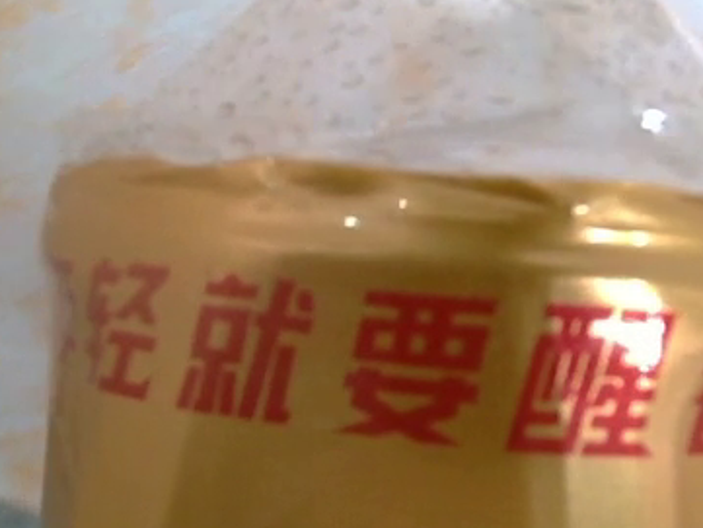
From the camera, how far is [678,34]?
15.02 inches

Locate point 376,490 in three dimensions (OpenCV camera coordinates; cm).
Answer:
(0.2, 1.5, 5.0)

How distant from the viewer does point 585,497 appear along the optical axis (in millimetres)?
51

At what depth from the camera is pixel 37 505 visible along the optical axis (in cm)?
56.0

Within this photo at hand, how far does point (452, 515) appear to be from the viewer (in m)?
0.050

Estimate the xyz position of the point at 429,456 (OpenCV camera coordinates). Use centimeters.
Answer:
(0.5, 1.3, 5.0)

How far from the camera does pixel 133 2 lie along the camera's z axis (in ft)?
1.377

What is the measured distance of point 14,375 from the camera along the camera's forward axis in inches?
20.63

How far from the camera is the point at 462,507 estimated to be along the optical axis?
0.164 feet

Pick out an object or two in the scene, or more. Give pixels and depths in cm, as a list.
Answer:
- amber bottle (454, 499): 5.0 cm

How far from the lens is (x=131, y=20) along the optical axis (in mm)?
423
